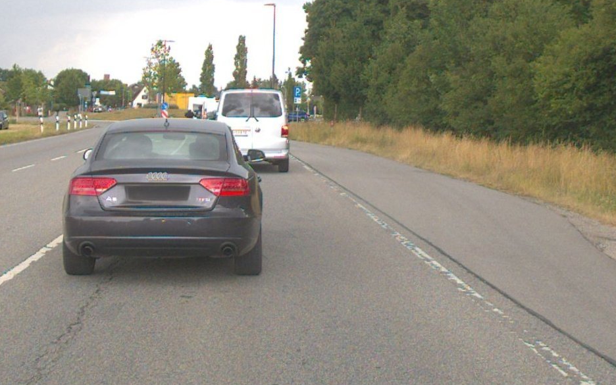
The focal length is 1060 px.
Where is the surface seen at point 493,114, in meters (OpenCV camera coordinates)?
(7.32, -2.96, 42.34)

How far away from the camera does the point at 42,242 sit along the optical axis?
1220cm

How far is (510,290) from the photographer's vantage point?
9.23 meters

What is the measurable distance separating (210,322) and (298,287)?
5.60 feet

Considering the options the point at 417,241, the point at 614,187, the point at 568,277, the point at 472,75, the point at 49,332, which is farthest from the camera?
the point at 472,75

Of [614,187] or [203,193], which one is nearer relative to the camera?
[203,193]

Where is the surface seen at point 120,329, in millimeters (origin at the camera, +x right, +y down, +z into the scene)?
(-1307, 907, 7443)

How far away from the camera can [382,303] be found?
863 centimetres

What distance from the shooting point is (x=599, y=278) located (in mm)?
10245

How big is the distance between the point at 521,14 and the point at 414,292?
36.3m

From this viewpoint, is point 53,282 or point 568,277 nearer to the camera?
point 53,282

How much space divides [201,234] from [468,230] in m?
6.15

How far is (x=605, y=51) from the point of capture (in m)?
33.5

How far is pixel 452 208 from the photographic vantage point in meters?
17.6

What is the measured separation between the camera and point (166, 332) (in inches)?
296

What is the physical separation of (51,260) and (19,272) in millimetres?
816

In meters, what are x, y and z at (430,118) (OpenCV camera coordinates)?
(5.57, -3.23, 48.38)

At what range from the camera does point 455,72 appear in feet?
152

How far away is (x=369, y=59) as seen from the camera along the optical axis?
63401 millimetres

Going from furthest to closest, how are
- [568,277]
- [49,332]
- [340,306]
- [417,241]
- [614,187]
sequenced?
[614,187] > [417,241] > [568,277] > [340,306] > [49,332]

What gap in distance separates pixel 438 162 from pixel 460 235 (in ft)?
65.3

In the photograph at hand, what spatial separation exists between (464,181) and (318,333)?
18.2m

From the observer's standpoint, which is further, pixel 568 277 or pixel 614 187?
pixel 614 187
